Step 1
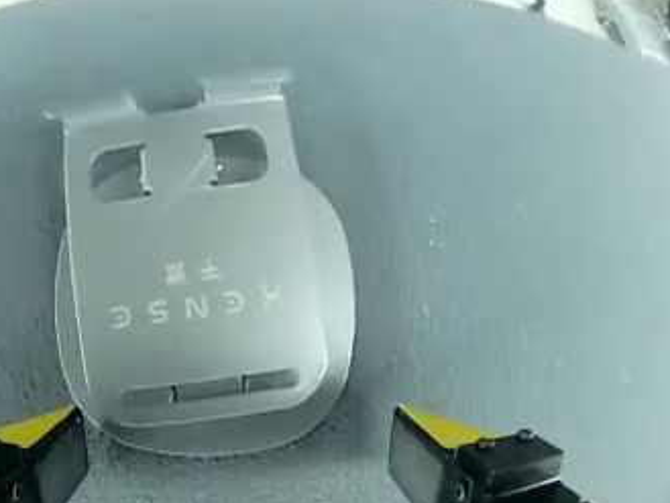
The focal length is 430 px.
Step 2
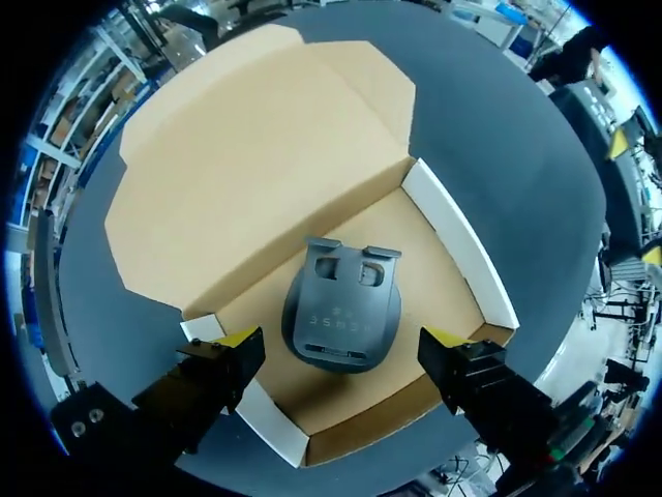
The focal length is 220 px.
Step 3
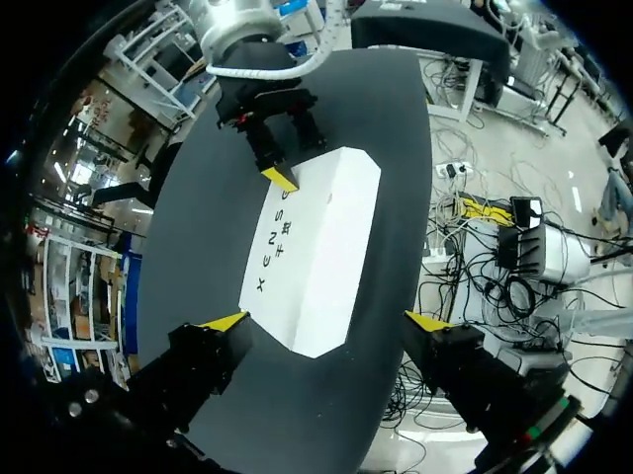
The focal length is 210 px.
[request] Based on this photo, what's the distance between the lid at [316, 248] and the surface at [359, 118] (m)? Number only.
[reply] 0.281
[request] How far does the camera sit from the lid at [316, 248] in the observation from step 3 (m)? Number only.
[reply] 0.171
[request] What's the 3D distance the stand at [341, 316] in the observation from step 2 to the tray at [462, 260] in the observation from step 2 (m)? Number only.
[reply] 0.103
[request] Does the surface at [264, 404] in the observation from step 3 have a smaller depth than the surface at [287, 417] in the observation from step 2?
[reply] No.
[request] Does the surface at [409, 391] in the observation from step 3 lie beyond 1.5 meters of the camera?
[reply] No.
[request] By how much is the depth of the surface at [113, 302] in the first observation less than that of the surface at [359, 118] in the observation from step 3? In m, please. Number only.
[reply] 0.229
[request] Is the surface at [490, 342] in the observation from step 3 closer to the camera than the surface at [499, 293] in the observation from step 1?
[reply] No.
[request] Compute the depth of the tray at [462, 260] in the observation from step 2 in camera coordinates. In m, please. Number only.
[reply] 0.153
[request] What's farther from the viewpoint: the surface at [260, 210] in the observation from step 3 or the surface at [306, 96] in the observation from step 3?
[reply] surface at [260, 210] in the observation from step 3
